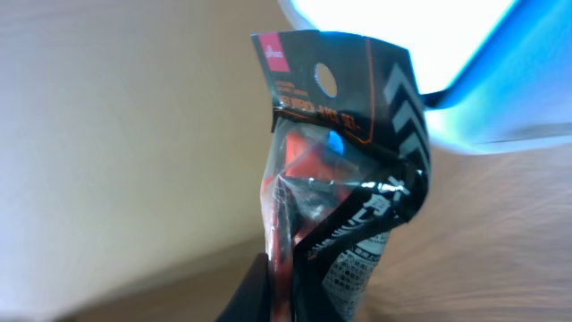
Question: please estimate depth for the spot at x=136, y=119
(1) 10.6 in
(2) 6.7 in
(3) 4.2 in
(4) 2.7 in
Answer: 1

Question: I want to know how far the spot at x=523, y=192 is from the camera.
(1) 3.5 in
(2) 2.0 in
(3) 1.2 in
(4) 6.1 in
Answer: 4

Question: Please report the distance between the lens and the spot at x=123, y=178.
(1) 2.9 in
(2) 13.6 in
(3) 6.3 in
Answer: 2

